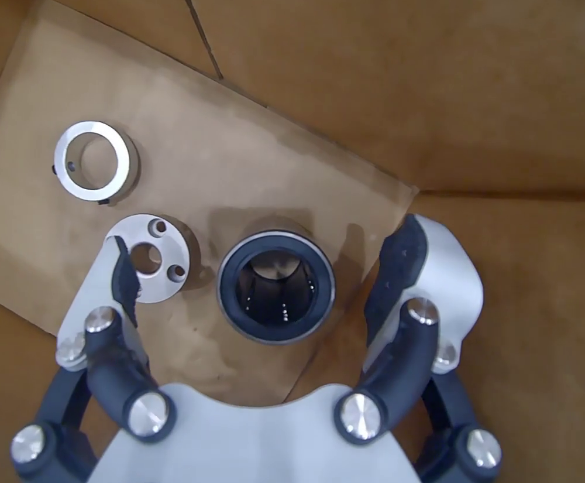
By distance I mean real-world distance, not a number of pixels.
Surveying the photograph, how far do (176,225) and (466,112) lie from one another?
0.15 m

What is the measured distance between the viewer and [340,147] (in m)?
0.17

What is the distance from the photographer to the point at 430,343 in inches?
2.80

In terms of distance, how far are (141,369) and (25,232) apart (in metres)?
0.18

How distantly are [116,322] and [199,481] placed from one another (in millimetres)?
45

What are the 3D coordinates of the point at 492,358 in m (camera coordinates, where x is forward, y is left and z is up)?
(0.101, -0.069, -0.041)

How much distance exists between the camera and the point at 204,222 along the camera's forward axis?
17.7cm

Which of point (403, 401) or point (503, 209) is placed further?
point (503, 209)

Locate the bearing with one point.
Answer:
(277, 287)

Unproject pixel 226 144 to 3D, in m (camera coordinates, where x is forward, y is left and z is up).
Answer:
(0.169, 0.042, 0.060)

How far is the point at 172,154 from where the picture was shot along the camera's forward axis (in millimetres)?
167

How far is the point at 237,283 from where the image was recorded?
0.402 ft

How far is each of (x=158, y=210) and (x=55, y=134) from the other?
0.08 meters

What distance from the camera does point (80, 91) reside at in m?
0.16

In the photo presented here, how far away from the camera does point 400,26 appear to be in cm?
6.1

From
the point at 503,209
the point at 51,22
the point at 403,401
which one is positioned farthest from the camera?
the point at 51,22

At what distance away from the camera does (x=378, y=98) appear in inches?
3.87

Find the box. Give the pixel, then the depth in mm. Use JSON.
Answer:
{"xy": [429, 71], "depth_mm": 71}

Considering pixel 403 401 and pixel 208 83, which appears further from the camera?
pixel 208 83
